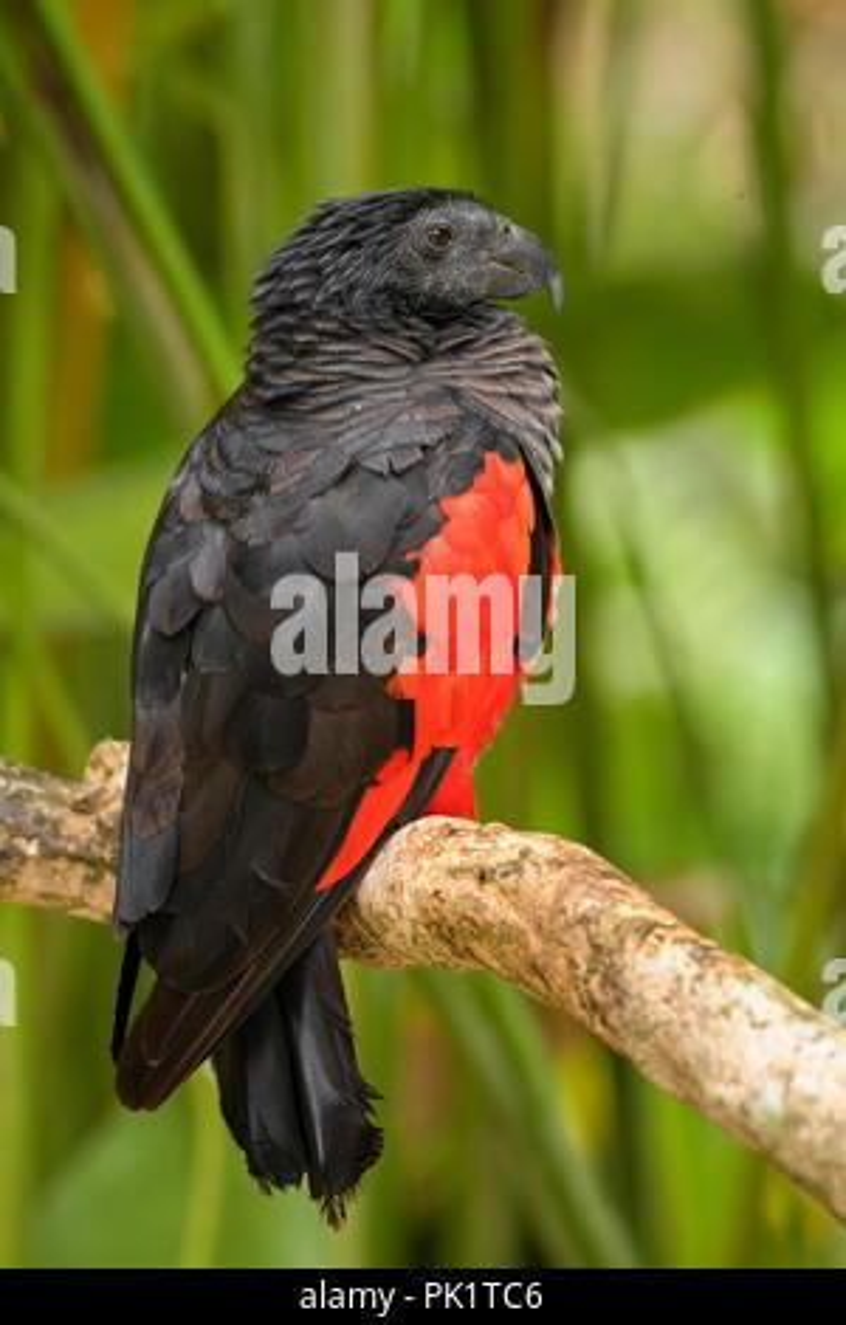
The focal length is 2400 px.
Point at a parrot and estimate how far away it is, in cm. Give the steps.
Pixel: (325, 720)
Edges: (249, 1168), (435, 187)
Apparent span = √((435 − 249)² + (1168 − 187)²) = 998 px
True span ≈ 42.0 cm
Distance = focal length × true span / apparent span = 2400 × 42.0 / 998 = 101.0 cm
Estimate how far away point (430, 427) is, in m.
1.05
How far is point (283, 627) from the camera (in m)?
0.98
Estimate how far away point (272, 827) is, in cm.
97.0
